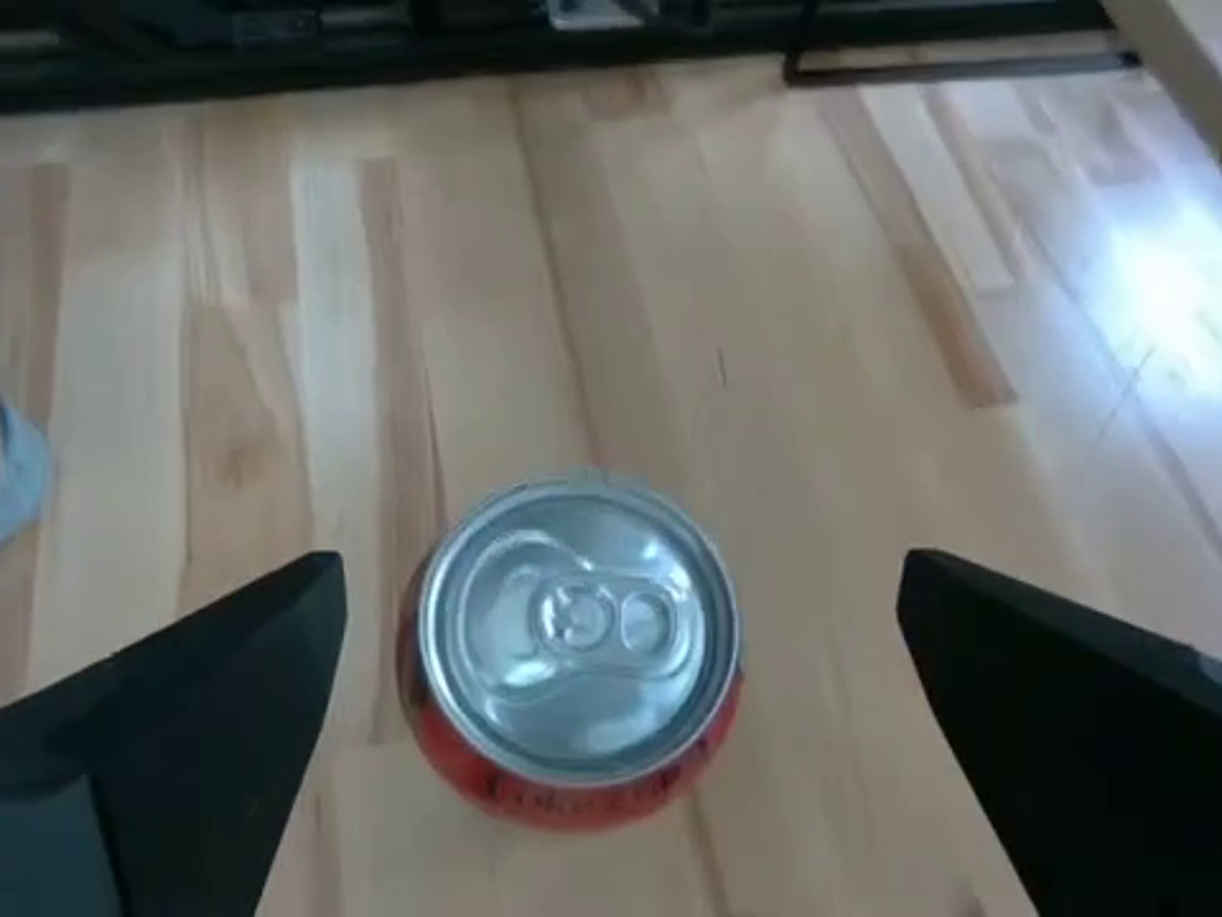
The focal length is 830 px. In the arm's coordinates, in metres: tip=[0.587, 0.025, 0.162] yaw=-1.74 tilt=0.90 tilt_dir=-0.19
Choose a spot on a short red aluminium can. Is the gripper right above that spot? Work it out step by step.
Short red aluminium can: at (579, 645)
Where the gripper would land: (622, 663)
Gap right in the image ≈ -0.007 m
Gap up in the image ≈ 0.002 m
Image right, in the arm's axes = (cos(yaw), sin(yaw)) = (cos(-1.74), sin(-1.74)) = (-0.168, -0.986)
Image up, in the arm's axes = (-sin(yaw), cos(yaw)) = (0.986, -0.168)
Move = gap right · image right + gap up · image up = -0.007 · (-0.168, -0.986) + 0.002 · (0.986, -0.168) = (0.003, 0.007) m
New position = tip + move = (0.587, 0.025) + (0.003, 0.007) = (0.590, 0.032) m
Length of the move = √(0.003² + 0.007²) = 0.008 m
Lined up (within 0.02 m)? 0.008 < 0.02, so yes
